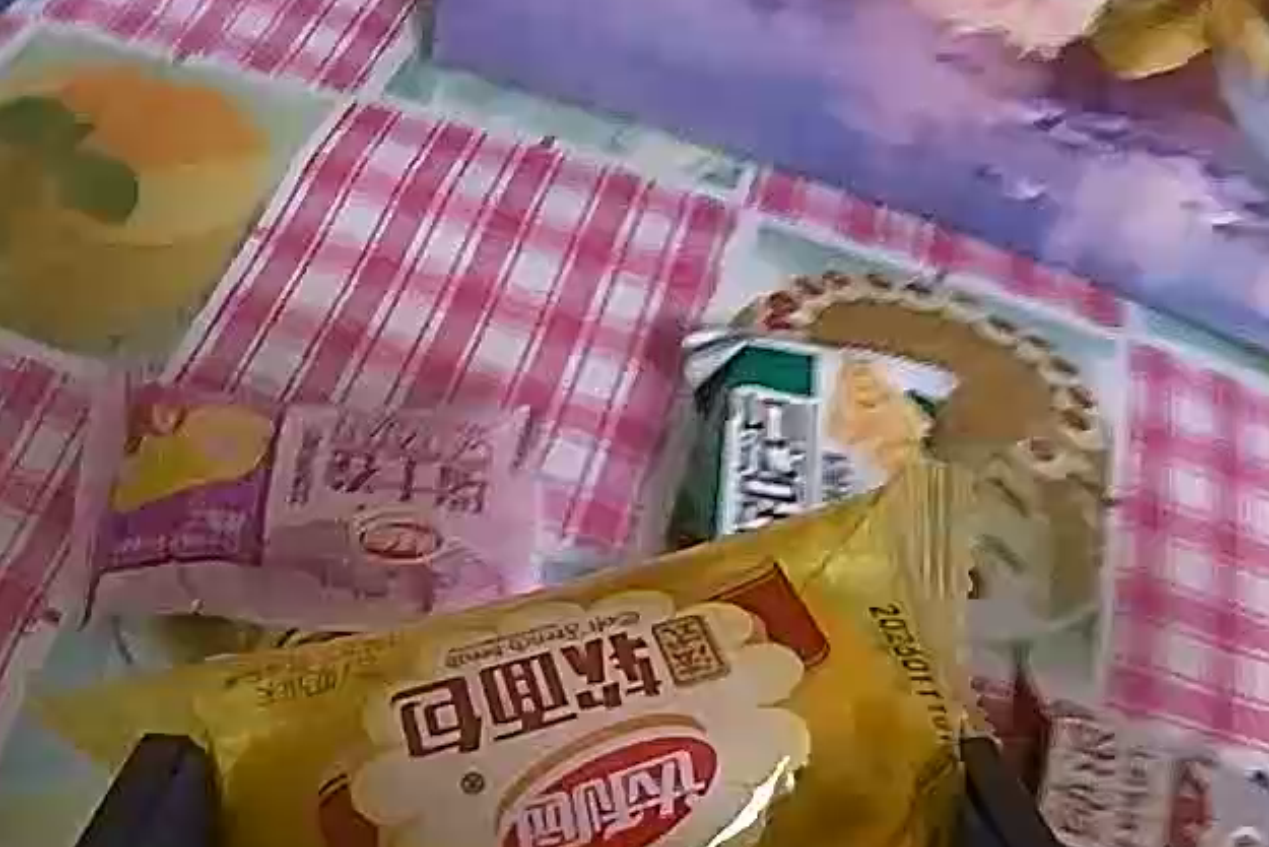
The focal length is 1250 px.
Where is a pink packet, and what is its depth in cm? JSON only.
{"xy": [321, 514], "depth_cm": 25.8}
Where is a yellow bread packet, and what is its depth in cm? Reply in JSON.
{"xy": [565, 839], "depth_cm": 10.3}
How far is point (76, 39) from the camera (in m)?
0.387
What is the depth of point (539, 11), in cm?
36.9
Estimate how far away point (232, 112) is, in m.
0.372
